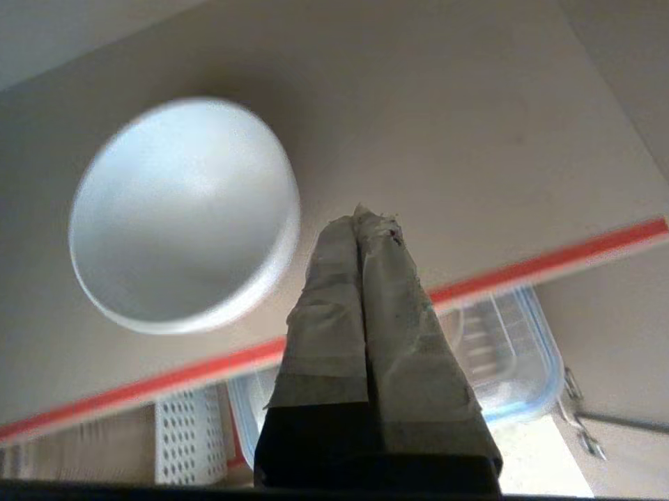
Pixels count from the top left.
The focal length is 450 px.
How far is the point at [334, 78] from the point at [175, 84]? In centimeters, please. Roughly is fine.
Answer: about 12 cm
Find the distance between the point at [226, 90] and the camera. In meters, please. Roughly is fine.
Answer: about 0.31 m
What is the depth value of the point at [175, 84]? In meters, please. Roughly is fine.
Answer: about 0.32 m
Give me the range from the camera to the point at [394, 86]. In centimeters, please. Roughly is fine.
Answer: about 29 cm
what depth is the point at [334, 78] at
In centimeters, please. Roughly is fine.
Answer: about 30 cm
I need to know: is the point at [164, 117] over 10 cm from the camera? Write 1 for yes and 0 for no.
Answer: 1
